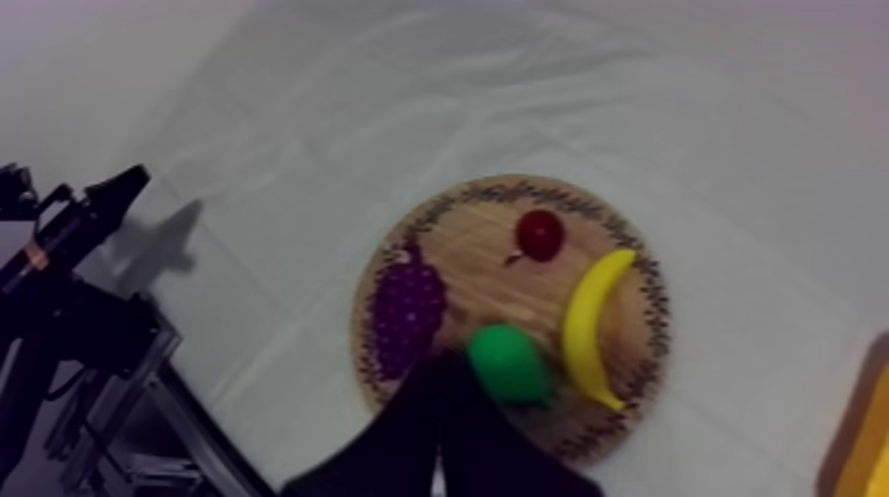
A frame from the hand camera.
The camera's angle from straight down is 26 degrees.
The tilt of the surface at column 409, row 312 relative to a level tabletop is 17 degrees.
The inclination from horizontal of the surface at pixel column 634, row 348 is 6 degrees.
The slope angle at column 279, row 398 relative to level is 0 degrees.
